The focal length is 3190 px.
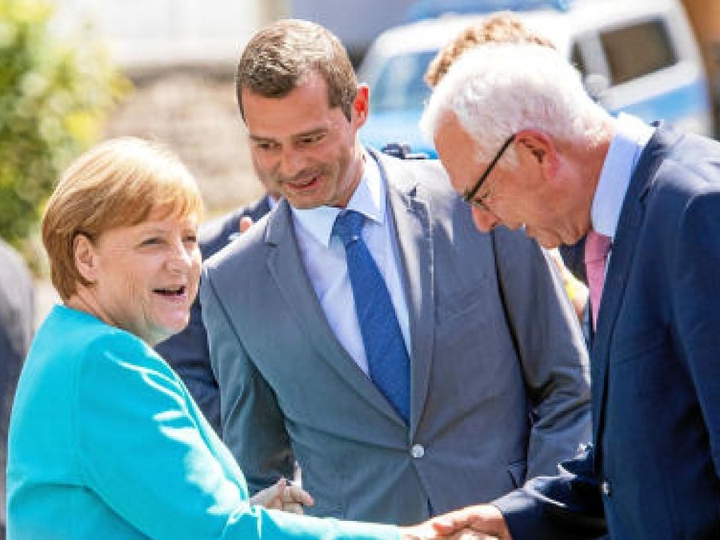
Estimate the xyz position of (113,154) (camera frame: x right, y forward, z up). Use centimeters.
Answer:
(-44, 563, 20)

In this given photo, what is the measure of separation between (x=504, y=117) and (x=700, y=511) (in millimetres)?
839

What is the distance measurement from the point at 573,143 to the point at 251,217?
309 centimetres

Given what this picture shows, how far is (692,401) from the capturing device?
540 cm

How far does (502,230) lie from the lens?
7.25m

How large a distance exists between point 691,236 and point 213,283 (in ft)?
7.72

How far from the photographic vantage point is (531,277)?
23.9 feet

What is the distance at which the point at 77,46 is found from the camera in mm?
25791

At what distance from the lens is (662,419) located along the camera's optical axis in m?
5.42

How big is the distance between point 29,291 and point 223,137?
71.1 ft

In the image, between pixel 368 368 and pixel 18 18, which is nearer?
pixel 368 368

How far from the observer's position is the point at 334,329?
7180mm

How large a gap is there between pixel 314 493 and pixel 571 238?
5.02 feet

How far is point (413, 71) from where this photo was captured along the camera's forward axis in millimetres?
26753

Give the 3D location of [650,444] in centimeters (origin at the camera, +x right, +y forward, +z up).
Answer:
(50, 546, -30)

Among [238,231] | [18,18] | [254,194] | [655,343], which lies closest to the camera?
[655,343]

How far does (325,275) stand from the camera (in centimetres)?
728

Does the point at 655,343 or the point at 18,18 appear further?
the point at 18,18

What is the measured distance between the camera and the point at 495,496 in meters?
7.21

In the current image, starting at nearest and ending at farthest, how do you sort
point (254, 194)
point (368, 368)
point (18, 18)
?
1. point (368, 368)
2. point (18, 18)
3. point (254, 194)

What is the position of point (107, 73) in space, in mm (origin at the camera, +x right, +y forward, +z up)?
(-2116, 26740, 1650)

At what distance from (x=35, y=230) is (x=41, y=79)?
1.36 m

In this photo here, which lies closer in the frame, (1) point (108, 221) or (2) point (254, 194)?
(1) point (108, 221)
